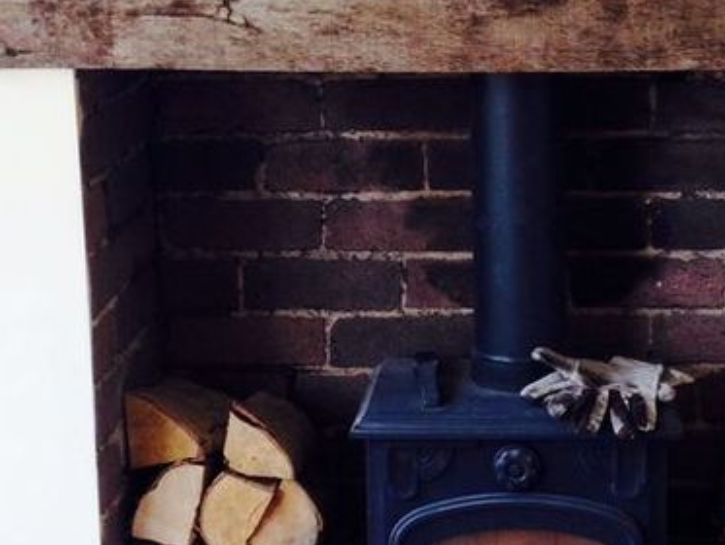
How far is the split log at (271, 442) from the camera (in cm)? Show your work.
Endpoints: (223, 437), (310, 437)
Physical span: about 12.5 cm
Apparent span = 310 - 223 = 87 px
Focal length: about 1660 px
Distance = focal length * physical span / apparent span = 1660 * 12.5 / 87 = 238.5 cm
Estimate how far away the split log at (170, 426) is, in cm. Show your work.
Endpoints: (124, 426), (225, 426)
Physical span: about 14.7 cm
Apparent span = 225 - 124 = 101 px
Distance = focal length * physical span / apparent span = 1660 * 14.7 / 101 = 241.6 cm
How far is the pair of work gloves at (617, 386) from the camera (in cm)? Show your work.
Endpoints: (524, 385), (674, 402)
Physical span: about 20.9 cm
Apparent span = sqrt((674 - 524)^2 + (402 - 385)^2) = 151 px
Distance = focal length * physical span / apparent span = 1660 * 20.9 / 151 = 229.8 cm
